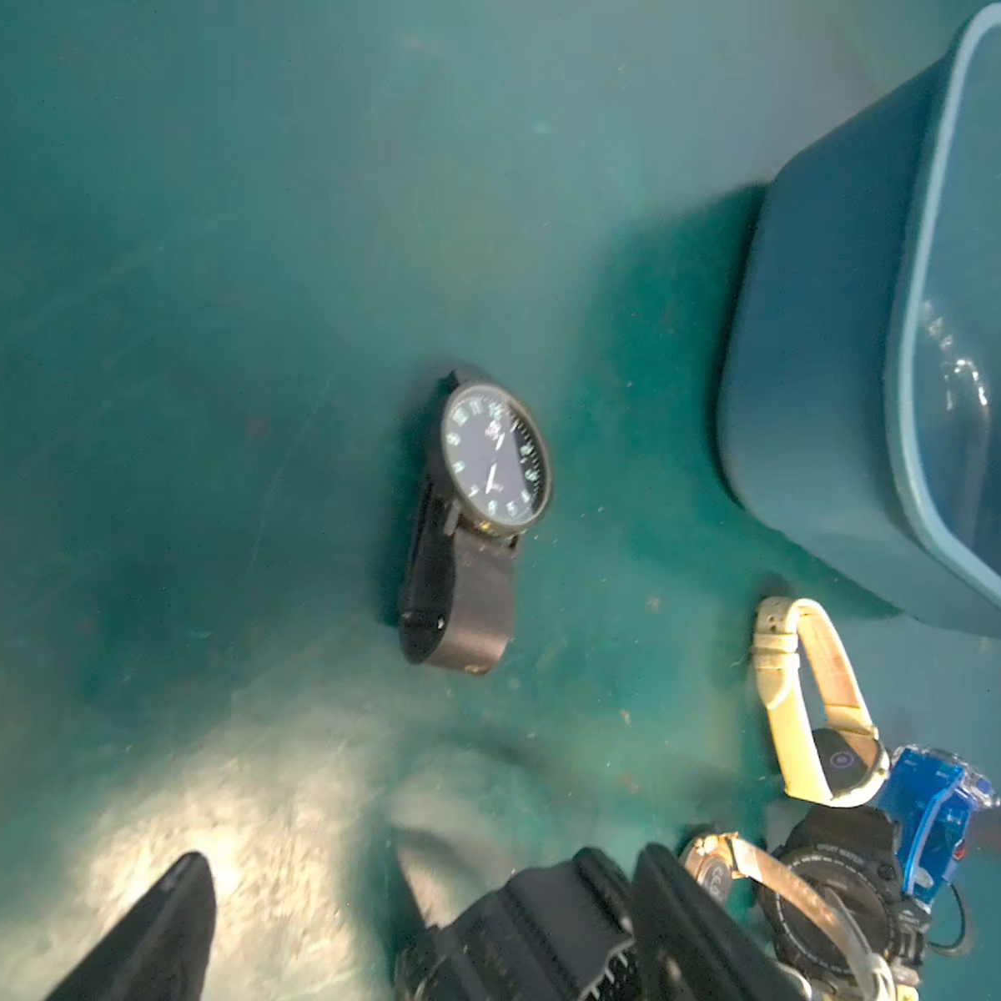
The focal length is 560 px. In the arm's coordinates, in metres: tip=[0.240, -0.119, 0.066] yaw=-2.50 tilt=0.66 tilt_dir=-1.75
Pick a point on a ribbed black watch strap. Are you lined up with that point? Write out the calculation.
Ribbed black watch strap: at (533, 936)
Going straight down, the gripper lands at: (316, 728)
Offset right in the picture ≈ 0.040 m
Offset up in the picture ≈ -0.042 m
Picture right, in the arm's axes = (cos(yaw), sin(yaw)) = (cos(-2.50), sin(-2.50)) = (-0.801, -0.598)
Picture up, in the arm's axes = (-sin(yaw), cos(yaw)) = (0.598, -0.801)
Move = offset right × picture right + offset up × picture up = 0.040 × (-0.801, -0.598) + (-0.042) × (0.598, -0.801) = (-0.057, 0.010) m
Goal = tip + move = (0.240, -0.119) + (-0.057, 0.010) = (0.183, -0.109) m
Distance to move = √((-0.057)² + 0.010²) = 0.058 m
Lined up (within 0.02 m)? 0.058 ≥ 0.02, so no
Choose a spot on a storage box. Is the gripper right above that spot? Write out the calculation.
Storage box: at (846, 348)
Going straight down, the gripper lands at: (316, 728)
Offset right in the picture ≈ 0.141 m
Offset up in the picture ≈ 0.095 m
Picture right, in the arm's axes = (cos(yaw), sin(yaw)) = (cos(-2.50), sin(-2.50)) = (-0.801, -0.598)
Picture up, in the arm's axes = (-sin(yaw), cos(yaw)) = (0.598, -0.801)
Move = offset right × picture right + offset up × picture up = 0.141 × (-0.801, -0.598) + 0.095 × (0.598, -0.801) = (-0.056, -0.160) m
Goal = tip + move = (0.240, -0.119) + (-0.056, -0.160) = (0.184, -0.279) m
Distance to move = √((-0.056)² + (-0.160)²) = 0.170 m
Lined up (within 0.02 m)? 0.170 ≥ 0.02, so no
